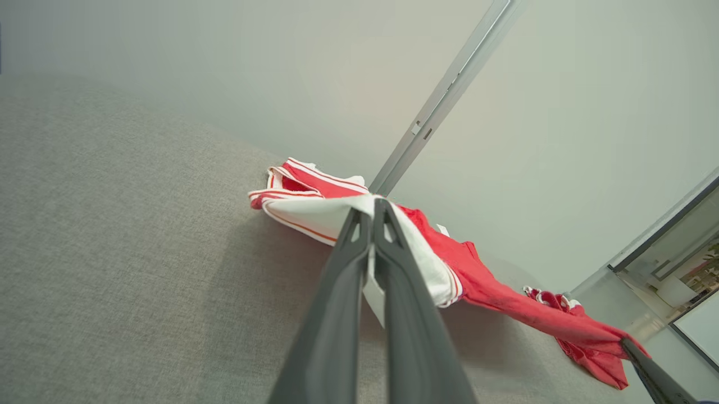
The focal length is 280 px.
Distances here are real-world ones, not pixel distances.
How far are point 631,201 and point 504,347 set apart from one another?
0.986 metres

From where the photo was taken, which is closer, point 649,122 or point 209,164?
point 209,164

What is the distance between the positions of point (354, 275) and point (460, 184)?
0.855m

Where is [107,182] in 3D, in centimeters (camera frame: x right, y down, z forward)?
(-23.1, -1.0, 24.2)

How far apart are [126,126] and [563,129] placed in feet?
3.297

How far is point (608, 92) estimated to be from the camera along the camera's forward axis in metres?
0.740

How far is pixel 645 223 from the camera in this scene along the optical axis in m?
0.990

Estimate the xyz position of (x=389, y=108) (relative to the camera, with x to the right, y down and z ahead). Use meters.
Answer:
(0.079, -0.225, 0.721)

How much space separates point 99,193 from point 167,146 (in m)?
0.113

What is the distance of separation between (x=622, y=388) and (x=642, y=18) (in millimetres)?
851

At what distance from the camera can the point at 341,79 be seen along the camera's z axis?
675 millimetres

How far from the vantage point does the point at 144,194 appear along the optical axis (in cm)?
25.2

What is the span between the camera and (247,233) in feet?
0.920

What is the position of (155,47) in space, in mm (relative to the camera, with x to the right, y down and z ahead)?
(-469, -336, 606)

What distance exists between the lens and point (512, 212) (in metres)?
0.931

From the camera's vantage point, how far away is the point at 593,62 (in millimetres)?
697

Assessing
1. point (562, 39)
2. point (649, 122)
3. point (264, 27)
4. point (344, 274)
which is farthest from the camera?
point (649, 122)

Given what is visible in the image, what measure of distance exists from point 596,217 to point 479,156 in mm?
558

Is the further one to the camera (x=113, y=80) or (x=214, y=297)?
(x=113, y=80)

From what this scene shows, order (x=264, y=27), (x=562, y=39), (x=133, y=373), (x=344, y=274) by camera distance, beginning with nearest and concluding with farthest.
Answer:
(x=344, y=274), (x=133, y=373), (x=264, y=27), (x=562, y=39)

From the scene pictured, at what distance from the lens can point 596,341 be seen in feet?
1.008

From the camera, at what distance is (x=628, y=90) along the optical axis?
73.8 centimetres
